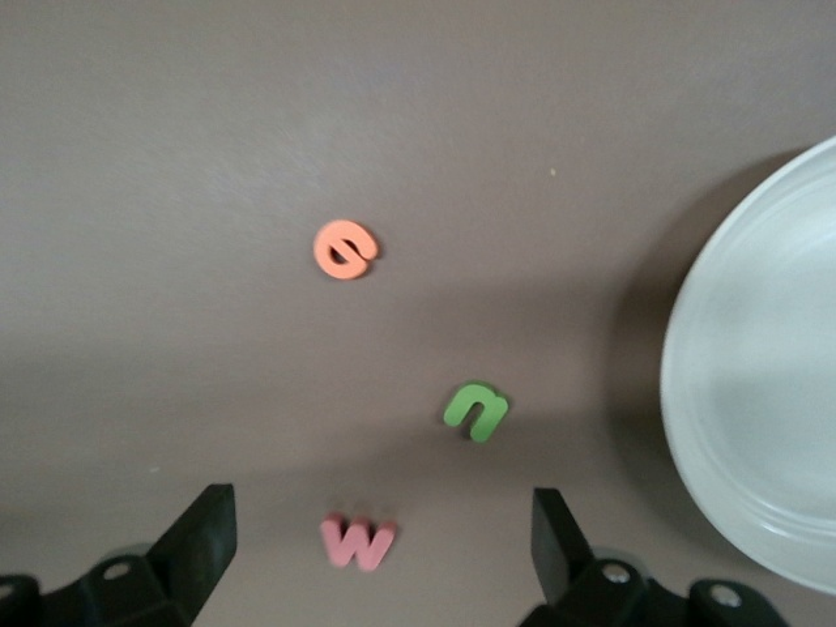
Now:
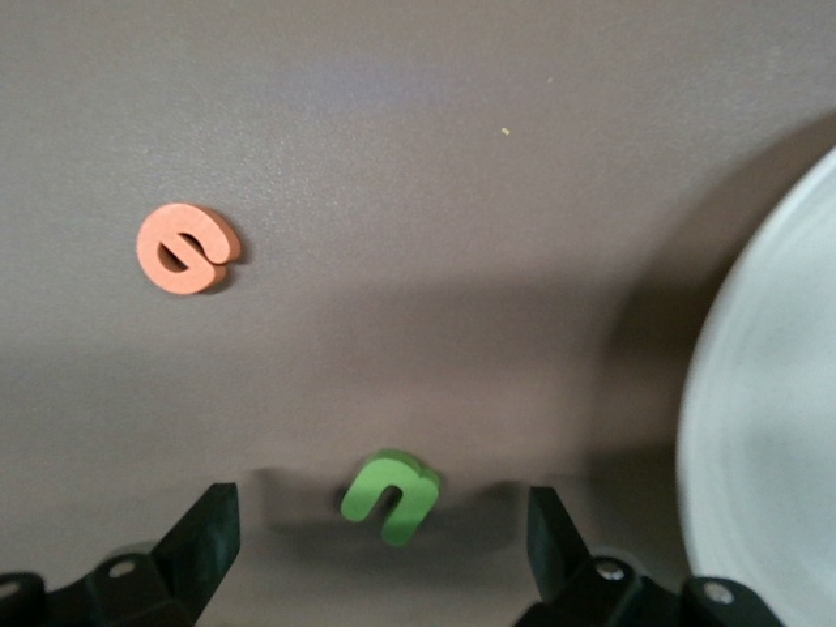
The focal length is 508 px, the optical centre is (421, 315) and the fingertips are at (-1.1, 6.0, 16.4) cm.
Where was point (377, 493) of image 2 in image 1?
[468, 407]
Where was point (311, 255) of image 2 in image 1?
[424, 254]
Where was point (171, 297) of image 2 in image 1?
[333, 280]
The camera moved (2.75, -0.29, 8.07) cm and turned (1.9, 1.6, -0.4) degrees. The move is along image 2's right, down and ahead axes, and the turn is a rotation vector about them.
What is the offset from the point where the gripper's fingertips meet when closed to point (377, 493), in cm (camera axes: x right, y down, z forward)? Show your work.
Match in image 1: (468, 407)
Lens distortion: small
Without the rotation = (468, 407) rotated by (-1.9, -1.6, 0.4) degrees = (453, 425)
Shift in x = 453 − 377 = 76 px
Pixels from centre = 453 − 421 = 32 px
Depth = (focal length × move right − pixels from centre × move ahead) / shift = (508 × 2.75 − 32 × 8.07) / 76 = (1397 − 258.24) / 76 = 1138.76 / 76 = 15.0 cm
Right of the camera = (x − centre x) × depth / focal length = (377 − 421) × 15.0 / 508 = -1.3 cm
Down from the camera = (y − centre y) × depth / focal length = (493 − 315) × 15.0 / 508 = 5.3 cm
Offset = (right, down, depth) − fingertips = (-1.3, 5.3, 15.0) − (-1.1, 6.0, 16.4) = (-0.2, -0.7, -1.4) cm
Between the fingers? yes
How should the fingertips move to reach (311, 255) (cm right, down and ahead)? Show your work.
Match in image 1: (424, 254)
Lens distortion: small
Without the rotation = (424, 254) rotated by (-1.9, -1.6, 0.4) degrees = (410, 271)
Shift in x = 410 − 311 = 99 px
Pixels from centre = 410 − 421 = -11 px
Depth = (focal length × move right − pixels from centre × move ahead) / shift = (508 × 2.75 − (-11) × 8.07) / 99 = (1397 − (-88.77)) / 99 = 1485.77 / 99 = 15.0 cm
Right of the camera = (x − centre x) × depth / focal length = (311 − 421) × 15.0 / 508 = -3.2 cm
Down from the camera = (y − centre y) × depth / focal length = (255 − 315) × 15.0 / 508 = -1.8 cm
Offset = (right, down, depth) − fingertips = (-3.2, -1.8, 15.0) − (-1.1, 6.0, 16.4) = (-2.1, -7.8, -1.4) cm
Between the fingers? no
